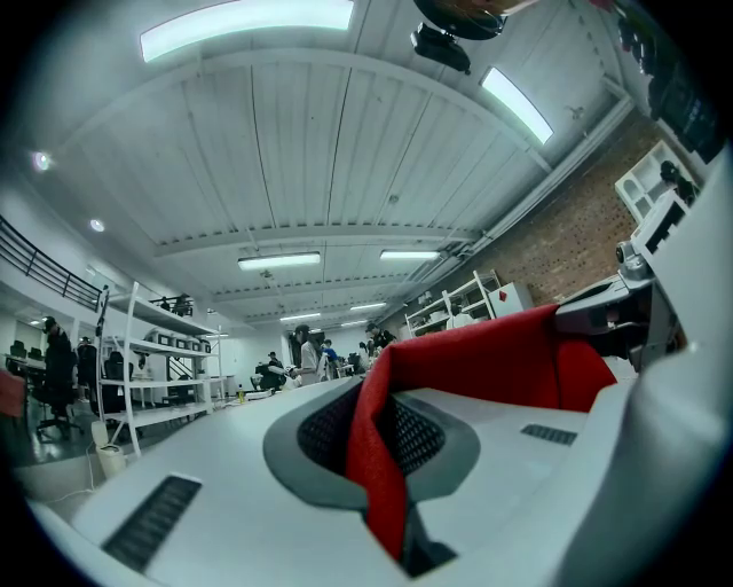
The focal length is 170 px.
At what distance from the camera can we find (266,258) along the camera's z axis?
2266mm

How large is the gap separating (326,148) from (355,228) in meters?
1.26

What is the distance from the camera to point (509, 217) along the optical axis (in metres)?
2.47

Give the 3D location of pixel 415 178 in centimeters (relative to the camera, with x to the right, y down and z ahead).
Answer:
(66.2, -150.4, 200.1)

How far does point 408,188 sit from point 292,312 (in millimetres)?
4501

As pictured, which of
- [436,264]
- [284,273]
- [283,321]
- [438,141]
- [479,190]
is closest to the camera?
[438,141]

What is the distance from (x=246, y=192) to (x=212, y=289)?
2.78m

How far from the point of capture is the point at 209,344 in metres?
2.48

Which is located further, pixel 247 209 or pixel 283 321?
pixel 283 321

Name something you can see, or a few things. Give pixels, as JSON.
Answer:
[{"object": "red tablecloth", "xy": [373, 445]}]

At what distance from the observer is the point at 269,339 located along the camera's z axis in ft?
16.19

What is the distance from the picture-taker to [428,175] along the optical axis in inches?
78.38

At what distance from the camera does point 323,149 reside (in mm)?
1439

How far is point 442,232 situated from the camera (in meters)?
3.10

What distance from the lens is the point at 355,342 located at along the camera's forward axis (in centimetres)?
578.9

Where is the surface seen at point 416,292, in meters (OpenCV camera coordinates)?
(1.619, 0.012, 5.338)

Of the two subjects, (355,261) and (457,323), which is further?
(355,261)

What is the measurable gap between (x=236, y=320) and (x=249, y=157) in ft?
14.45
